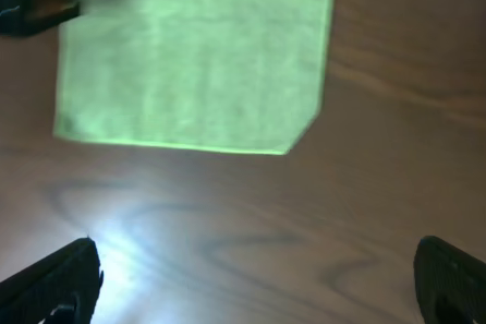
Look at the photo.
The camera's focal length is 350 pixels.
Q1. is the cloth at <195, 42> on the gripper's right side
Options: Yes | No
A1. No

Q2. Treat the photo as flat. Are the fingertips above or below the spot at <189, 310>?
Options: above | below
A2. above

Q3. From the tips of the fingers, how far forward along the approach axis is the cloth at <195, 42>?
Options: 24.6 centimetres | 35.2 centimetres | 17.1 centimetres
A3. 35.2 centimetres

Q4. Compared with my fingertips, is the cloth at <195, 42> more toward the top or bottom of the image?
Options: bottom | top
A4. top

